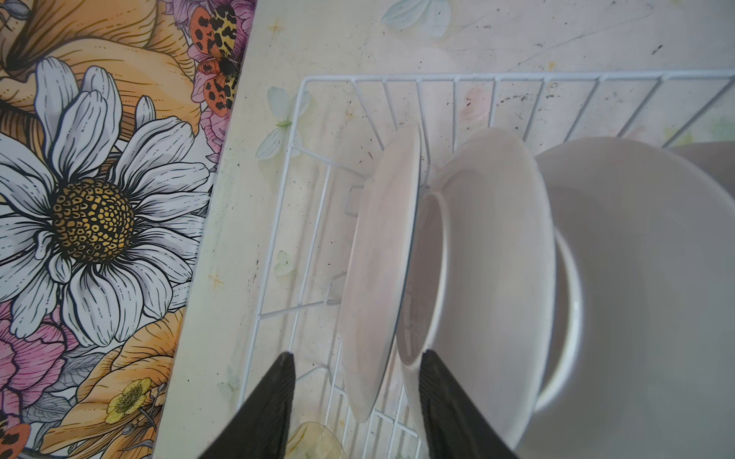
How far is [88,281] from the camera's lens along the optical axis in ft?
1.093

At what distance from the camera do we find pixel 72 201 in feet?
0.988

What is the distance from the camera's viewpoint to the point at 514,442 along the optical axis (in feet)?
0.300

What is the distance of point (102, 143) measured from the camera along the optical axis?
1.022 feet

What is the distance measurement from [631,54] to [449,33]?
0.523ft

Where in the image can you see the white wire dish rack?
(278,246)

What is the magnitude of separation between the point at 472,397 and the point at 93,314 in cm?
47.2

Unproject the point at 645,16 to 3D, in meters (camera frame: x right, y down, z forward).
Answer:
(0.246, -0.163, 0.220)

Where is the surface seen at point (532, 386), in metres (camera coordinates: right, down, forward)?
(0.059, 0.052, 0.087)

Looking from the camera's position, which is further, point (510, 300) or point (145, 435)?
point (145, 435)

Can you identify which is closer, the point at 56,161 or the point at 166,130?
the point at 56,161

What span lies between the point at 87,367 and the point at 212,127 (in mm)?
366

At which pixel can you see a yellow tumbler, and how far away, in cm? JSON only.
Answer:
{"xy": [314, 441], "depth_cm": 31.6}

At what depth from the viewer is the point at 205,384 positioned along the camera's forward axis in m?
0.404

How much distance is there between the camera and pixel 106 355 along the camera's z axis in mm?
372

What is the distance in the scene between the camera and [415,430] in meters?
0.274

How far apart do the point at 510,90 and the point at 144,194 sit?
0.473 meters

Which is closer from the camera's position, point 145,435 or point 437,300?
point 437,300

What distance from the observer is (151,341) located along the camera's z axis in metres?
0.426
